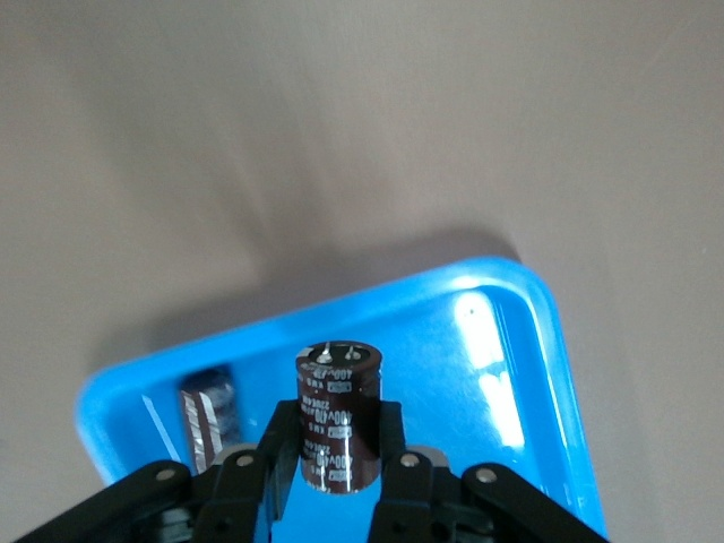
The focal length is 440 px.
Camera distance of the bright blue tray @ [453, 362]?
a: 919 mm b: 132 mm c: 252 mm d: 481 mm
c
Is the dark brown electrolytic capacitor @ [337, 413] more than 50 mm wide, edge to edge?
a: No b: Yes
a
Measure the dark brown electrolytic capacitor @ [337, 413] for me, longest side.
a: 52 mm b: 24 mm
a
